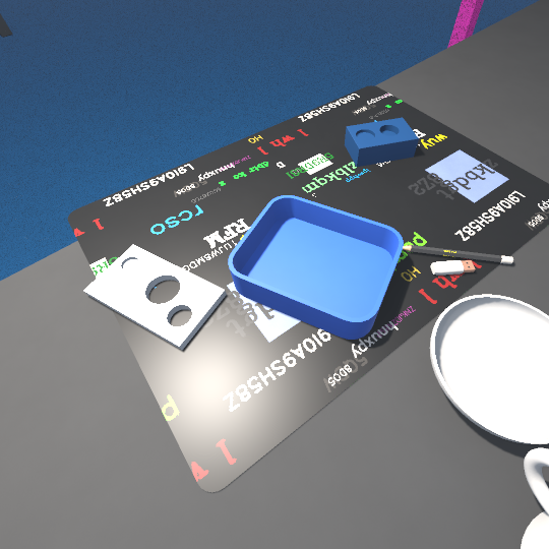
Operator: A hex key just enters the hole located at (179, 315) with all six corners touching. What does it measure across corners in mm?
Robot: 23
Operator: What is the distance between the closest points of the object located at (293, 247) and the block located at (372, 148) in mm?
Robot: 116
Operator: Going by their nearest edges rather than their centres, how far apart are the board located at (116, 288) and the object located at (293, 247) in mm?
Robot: 10
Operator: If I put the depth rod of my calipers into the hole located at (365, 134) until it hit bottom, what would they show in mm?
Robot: 4
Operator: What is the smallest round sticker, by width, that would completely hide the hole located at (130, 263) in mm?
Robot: 17
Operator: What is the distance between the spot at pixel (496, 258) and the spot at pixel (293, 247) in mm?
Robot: 209
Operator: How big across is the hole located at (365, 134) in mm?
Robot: 25
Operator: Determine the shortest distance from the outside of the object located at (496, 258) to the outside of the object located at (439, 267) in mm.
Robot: 4
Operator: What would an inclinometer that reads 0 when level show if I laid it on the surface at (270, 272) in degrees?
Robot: 0
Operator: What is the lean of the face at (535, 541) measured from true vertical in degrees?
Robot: 0
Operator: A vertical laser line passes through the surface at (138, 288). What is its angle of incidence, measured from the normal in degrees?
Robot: 0
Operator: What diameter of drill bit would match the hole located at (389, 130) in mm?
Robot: 25
